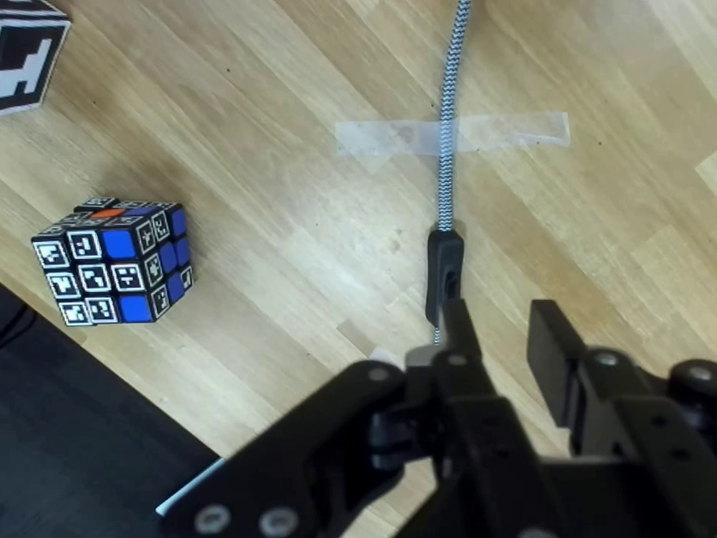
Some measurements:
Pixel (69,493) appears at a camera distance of 59.2 in.
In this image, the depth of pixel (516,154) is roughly 11.5 in.
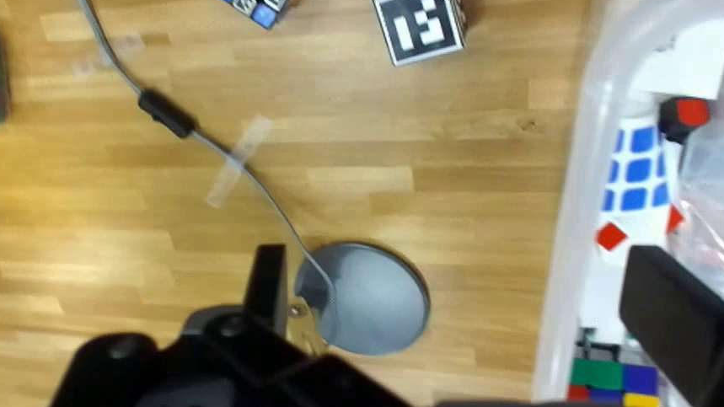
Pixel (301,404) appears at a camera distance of 3.5 in.
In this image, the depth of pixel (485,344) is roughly 26.2 in.
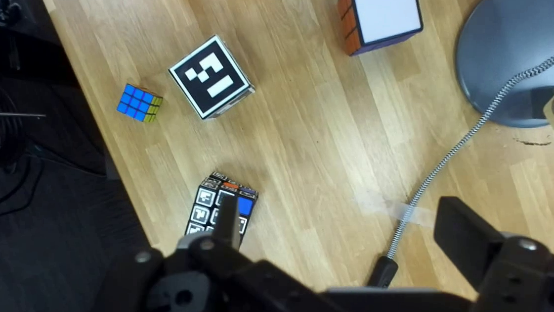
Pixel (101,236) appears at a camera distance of 46.3 in.
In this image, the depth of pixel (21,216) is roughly 46.1 in.
